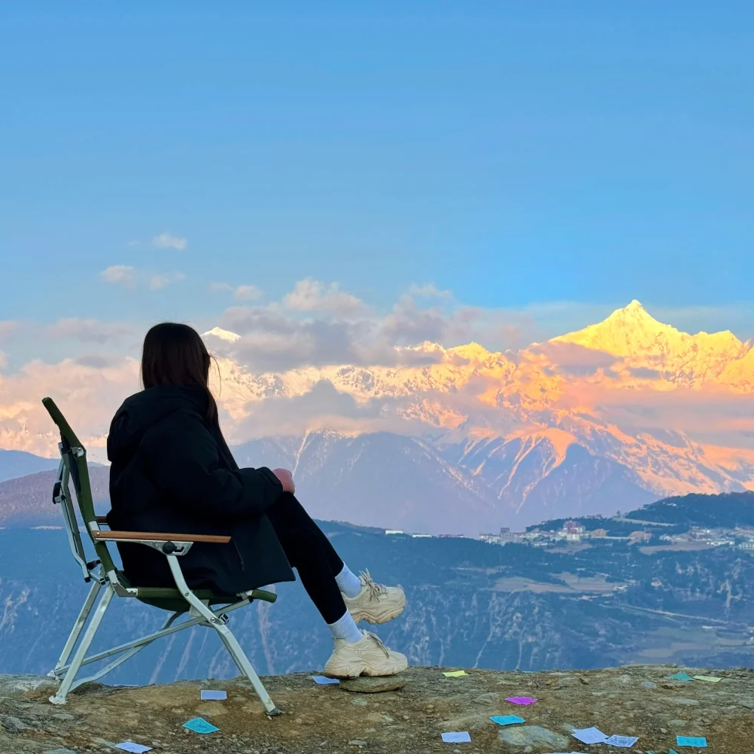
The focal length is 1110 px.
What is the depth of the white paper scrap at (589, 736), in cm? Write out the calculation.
Edges: (572, 737), (606, 734)
Actual span: about 20.6 cm
Span in pixels = sqrt((606 - 572)^2 + (737 - 734)^2) = 34 px
Depth = focal length * actual span / span in pixels = 1110 * 20.6 / 34 = 672.5 cm
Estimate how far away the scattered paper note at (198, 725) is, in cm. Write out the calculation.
Edges: (187, 720), (216, 731)
Actual span: about 18.9 cm
Span in pixels = sqrt((216 - 187)^2 + (731 - 720)^2) = 31 px
Depth = focal length * actual span / span in pixels = 1110 * 18.9 / 31 = 676.7 cm
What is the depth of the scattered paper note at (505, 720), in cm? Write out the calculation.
Edges: (491, 721), (524, 719)
Actual span: about 20.4 cm
Span in pixels = sqrt((524 - 491)^2 + (721 - 719)^2) = 33 px
Depth = focal length * actual span / span in pixels = 1110 * 20.4 / 33 = 686.2 cm
